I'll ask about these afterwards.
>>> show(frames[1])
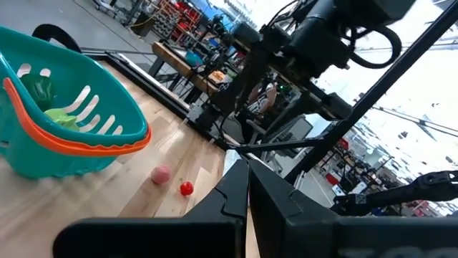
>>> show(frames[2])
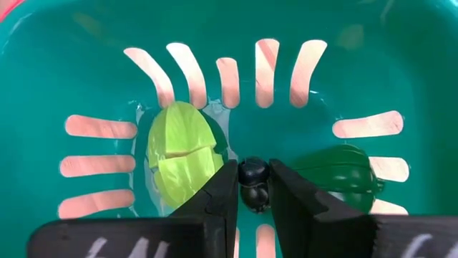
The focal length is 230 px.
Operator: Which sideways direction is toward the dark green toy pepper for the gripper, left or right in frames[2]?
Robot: right
